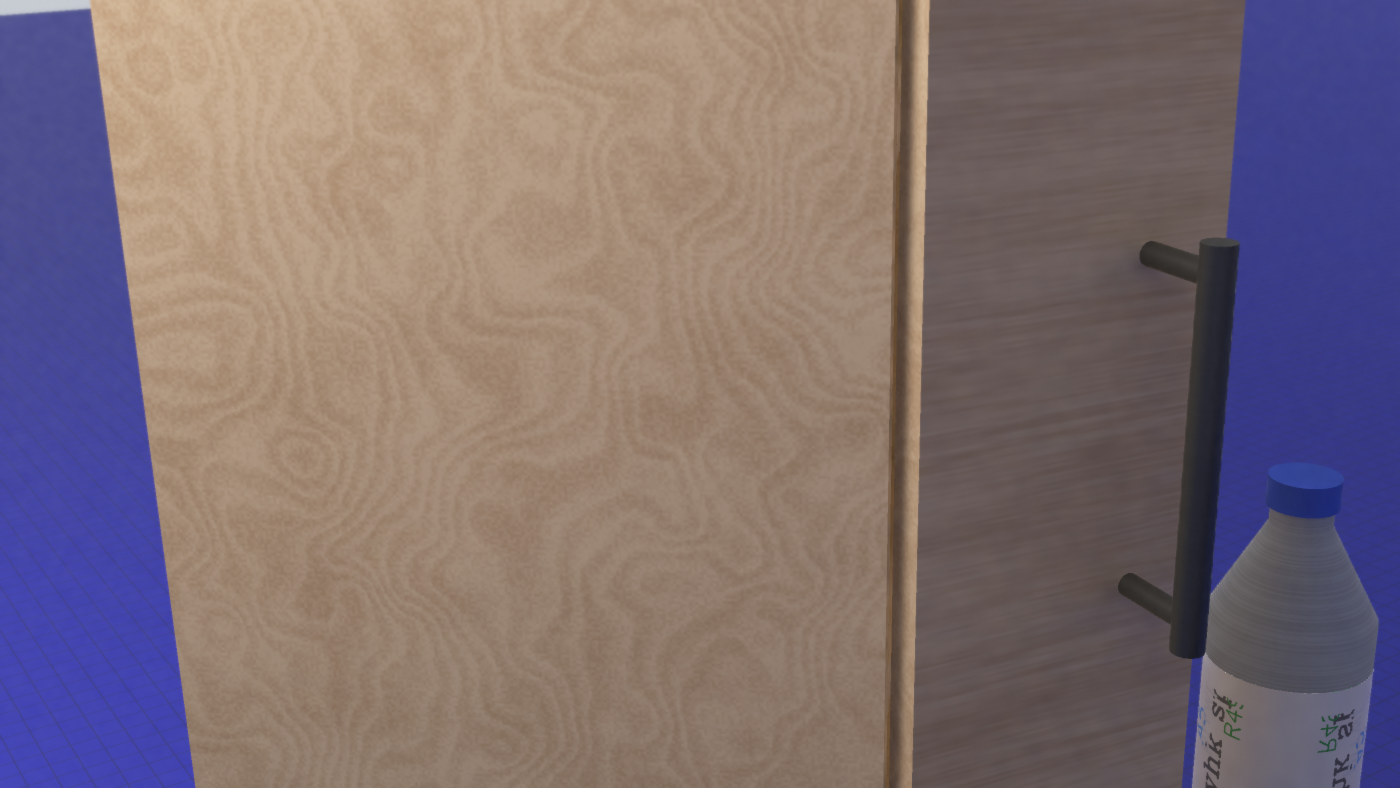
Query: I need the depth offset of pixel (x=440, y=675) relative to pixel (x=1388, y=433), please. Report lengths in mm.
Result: Approx. -780 mm
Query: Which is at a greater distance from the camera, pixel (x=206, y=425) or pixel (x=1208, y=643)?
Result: Pixel (x=1208, y=643)
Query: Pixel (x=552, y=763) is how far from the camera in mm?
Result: Approx. 557 mm
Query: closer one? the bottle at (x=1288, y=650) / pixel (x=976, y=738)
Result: Pixel (x=976, y=738)
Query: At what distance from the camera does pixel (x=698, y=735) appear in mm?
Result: Approx. 545 mm
